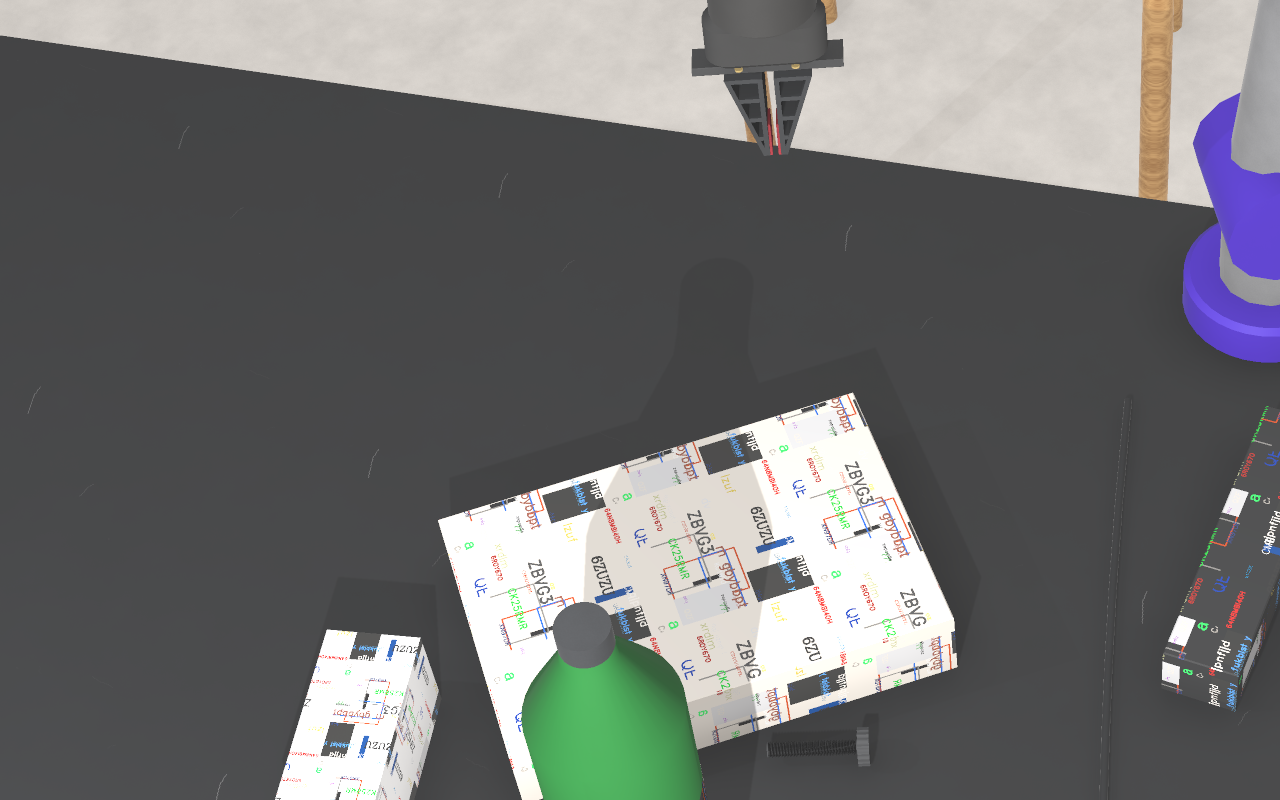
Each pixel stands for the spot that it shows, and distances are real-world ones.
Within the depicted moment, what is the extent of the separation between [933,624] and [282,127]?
2.340ft

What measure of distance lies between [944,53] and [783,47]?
4.603 ft

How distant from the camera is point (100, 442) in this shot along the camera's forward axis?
188.7 cm

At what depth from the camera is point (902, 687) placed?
5.495 feet

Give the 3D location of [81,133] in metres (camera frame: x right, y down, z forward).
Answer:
(-0.434, -0.207, 2.088)

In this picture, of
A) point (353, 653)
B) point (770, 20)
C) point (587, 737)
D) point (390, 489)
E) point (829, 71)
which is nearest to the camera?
point (587, 737)

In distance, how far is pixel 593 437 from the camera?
6.011 feet

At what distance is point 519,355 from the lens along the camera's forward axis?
188.7cm

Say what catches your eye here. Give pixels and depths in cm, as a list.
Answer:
- box (715, 575): 167.9 cm

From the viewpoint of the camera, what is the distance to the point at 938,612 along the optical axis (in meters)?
1.640

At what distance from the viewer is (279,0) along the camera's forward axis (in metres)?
3.154

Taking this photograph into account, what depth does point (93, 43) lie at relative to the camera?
3.149 meters

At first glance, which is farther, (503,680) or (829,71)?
(829,71)

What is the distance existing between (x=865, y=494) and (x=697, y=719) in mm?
184

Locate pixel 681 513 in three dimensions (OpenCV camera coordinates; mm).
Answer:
(26, 72, 1712)

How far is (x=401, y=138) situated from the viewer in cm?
203.9

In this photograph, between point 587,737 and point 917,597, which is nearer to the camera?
point 587,737

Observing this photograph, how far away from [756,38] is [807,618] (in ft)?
1.171
